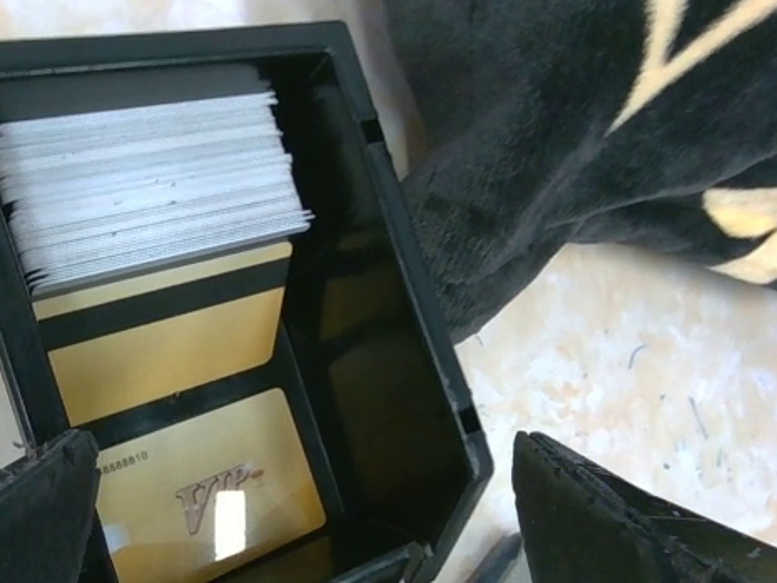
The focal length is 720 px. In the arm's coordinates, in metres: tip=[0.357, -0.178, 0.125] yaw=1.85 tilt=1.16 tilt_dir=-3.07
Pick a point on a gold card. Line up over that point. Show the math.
Gold card: pixel (209, 500)
Spot straight below the gripper: (163, 484)
Error right in the picture ≈ 0.016 m
Error up in the picture ≈ -0.005 m
Picture right, in the arm's axes = (cos(yaw), sin(yaw)) = (cos(1.85), sin(1.85)) = (-0.276, 0.961)
Picture up, in the arm's axes = (-sin(yaw), cos(yaw)) = (-0.961, -0.276)
Move = error right × picture right + error up × picture up = 0.016 × (-0.276, 0.961) + (-0.005) × (-0.961, -0.276) = (0.000, 0.017) m
New position = tip + move = (0.357, -0.178) + (0.000, 0.017) = (0.357, -0.161) m
Distance to move = √(0.000² + 0.017²) = 0.017 m
Lined up before moving (within 0.02 m)? 0.017 < 0.02, so yes
